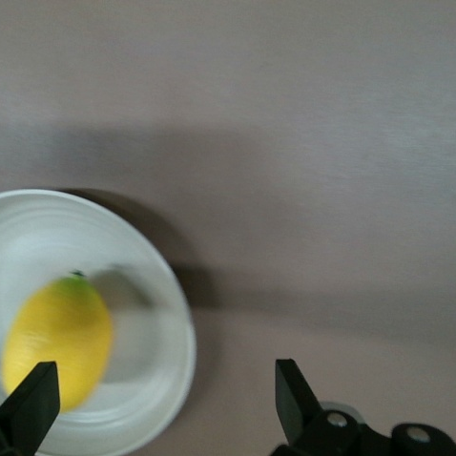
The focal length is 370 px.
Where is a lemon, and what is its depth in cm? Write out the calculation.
Pixel: (61, 324)
Edges: (14, 322), (108, 354)
Apparent span = sqrt((108 - 14)^2 + (354 - 322)^2) = 99 px
Actual span: about 5.8 cm
Distance = focal length * actual span / apparent span = 370 * 5.8 / 99 = 21.7 cm
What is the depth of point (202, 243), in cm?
23.7
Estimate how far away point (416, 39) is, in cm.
19.5
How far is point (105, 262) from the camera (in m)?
0.241
